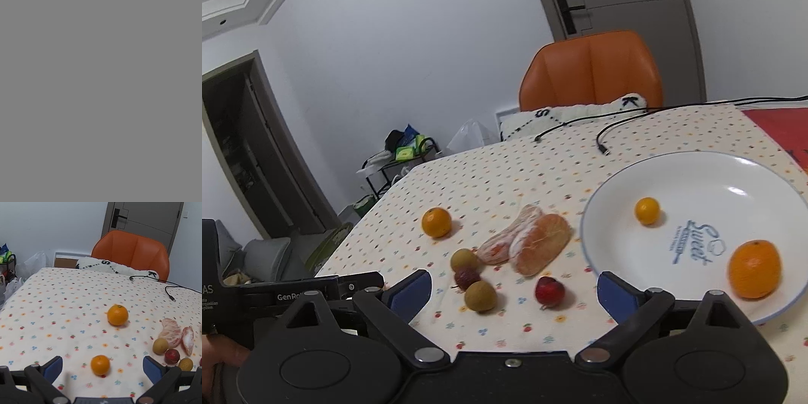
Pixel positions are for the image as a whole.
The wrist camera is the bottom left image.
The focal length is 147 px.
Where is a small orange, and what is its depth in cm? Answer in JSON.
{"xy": [100, 365], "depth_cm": 17.5}
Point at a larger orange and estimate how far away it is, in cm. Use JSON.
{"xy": [117, 315], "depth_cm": 25.5}
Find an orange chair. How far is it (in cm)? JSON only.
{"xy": [131, 251], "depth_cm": 83.5}
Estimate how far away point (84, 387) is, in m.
0.165
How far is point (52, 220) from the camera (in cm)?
123.6
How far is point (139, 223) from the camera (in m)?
1.343
